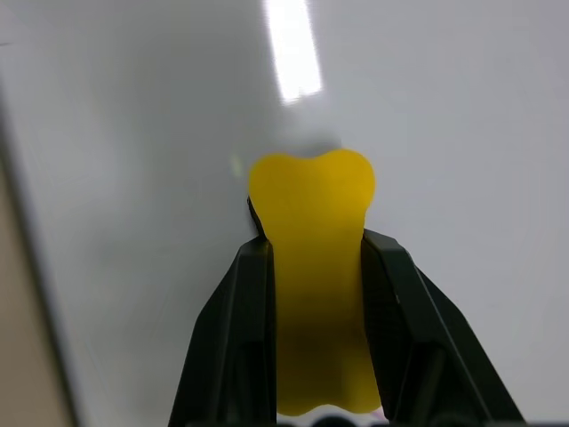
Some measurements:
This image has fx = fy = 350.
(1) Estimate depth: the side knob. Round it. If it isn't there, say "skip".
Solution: skip
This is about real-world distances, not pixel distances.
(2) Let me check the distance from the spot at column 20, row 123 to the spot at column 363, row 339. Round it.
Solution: 5 in
